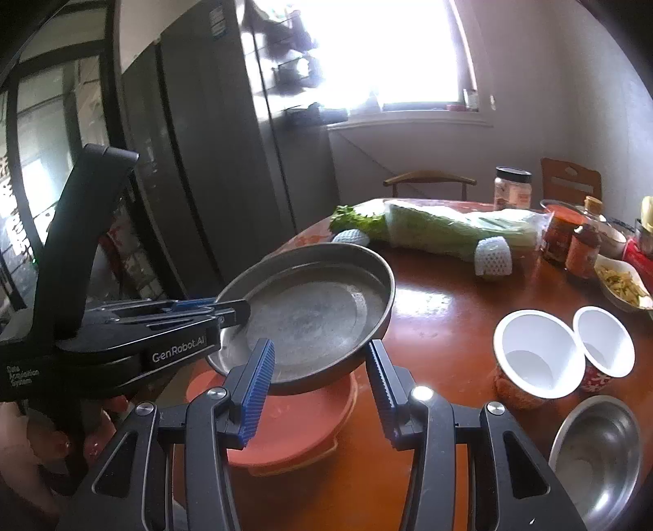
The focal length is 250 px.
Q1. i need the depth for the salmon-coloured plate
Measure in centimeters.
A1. About 18.7 cm

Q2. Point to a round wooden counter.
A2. 441,310

